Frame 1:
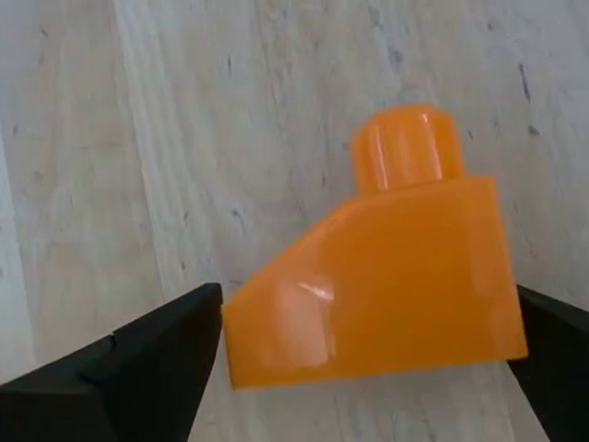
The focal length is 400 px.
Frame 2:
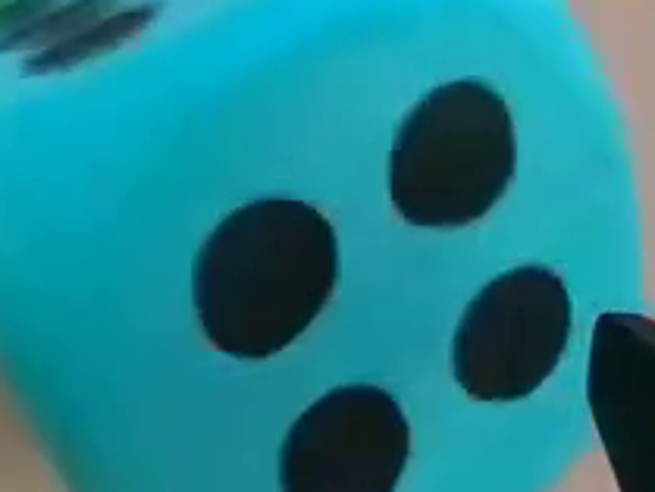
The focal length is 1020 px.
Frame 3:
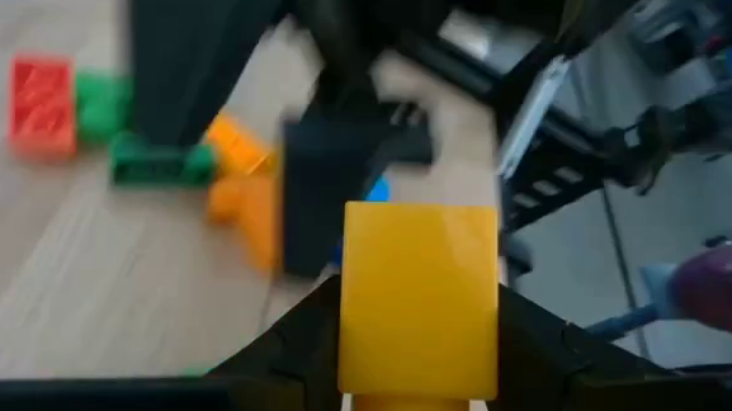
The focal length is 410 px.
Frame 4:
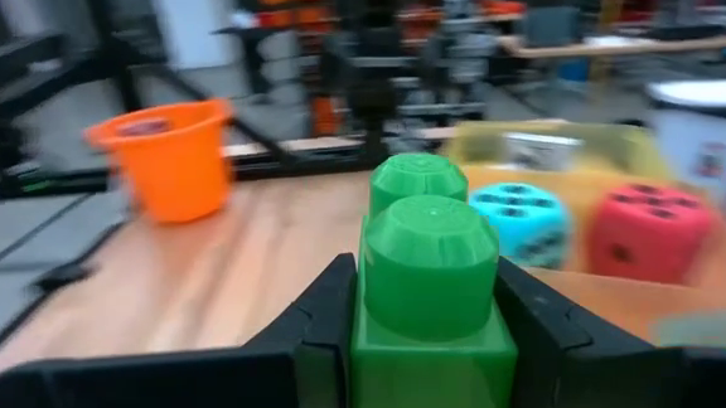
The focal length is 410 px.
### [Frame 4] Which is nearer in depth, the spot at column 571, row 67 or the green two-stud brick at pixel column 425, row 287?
green two-stud brick at pixel column 425, row 287

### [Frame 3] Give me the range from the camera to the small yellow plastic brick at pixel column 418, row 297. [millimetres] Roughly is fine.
81

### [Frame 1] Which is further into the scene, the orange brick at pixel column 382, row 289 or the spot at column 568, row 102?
spot at column 568, row 102

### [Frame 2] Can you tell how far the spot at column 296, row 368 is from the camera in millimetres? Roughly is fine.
123

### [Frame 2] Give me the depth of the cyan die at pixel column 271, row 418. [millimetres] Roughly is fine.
123

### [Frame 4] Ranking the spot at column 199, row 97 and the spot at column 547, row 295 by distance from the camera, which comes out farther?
spot at column 199, row 97

